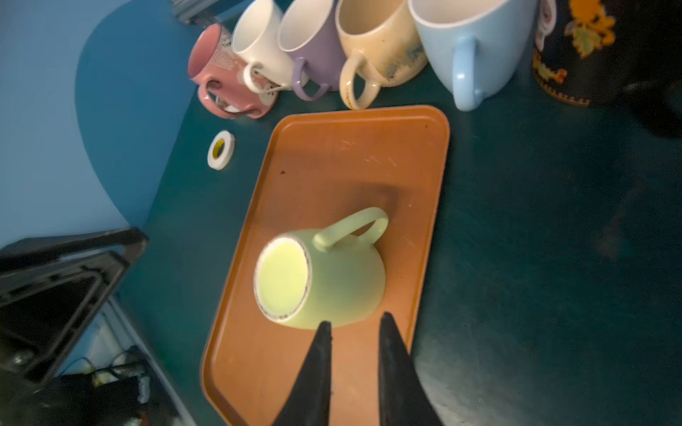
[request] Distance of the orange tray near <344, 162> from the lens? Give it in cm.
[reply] Roughly 30.9 centimetres from the viewpoint.
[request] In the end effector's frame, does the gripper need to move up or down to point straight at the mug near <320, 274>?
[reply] You'd move down.
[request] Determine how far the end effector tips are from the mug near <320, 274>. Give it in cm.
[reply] 8.2 centimetres.
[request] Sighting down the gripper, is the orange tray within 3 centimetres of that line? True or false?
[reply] true
